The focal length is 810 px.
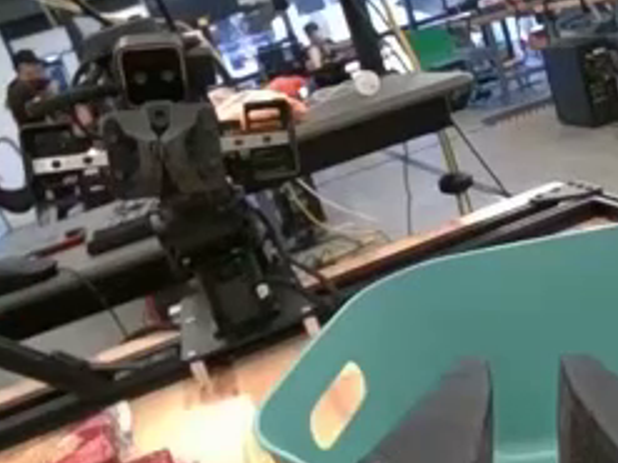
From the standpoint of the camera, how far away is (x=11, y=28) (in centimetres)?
550.0

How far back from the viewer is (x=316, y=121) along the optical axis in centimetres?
105.8

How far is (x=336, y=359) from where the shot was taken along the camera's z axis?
0.36m

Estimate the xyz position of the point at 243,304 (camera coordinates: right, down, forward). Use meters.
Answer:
(-0.055, 0.066, 0.758)

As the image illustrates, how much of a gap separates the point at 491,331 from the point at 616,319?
70 millimetres

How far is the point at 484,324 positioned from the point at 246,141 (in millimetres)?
258

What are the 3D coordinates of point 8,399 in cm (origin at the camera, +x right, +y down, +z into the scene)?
(-28.6, 16.4, 84.8)

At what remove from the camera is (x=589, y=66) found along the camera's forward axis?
4716mm

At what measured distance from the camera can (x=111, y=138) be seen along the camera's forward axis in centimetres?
58.1

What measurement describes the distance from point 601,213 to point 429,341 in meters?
0.42

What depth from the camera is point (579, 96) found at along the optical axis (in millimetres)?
4831

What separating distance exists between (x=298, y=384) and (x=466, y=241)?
19.93 inches

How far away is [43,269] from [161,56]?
1.739 feet

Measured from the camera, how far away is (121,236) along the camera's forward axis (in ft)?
3.63

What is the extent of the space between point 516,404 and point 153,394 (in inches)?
15.29

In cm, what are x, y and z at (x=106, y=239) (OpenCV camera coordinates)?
(-25.3, 1.0, 110.3)

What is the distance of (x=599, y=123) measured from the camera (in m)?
4.80

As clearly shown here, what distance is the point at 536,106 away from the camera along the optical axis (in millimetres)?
5329
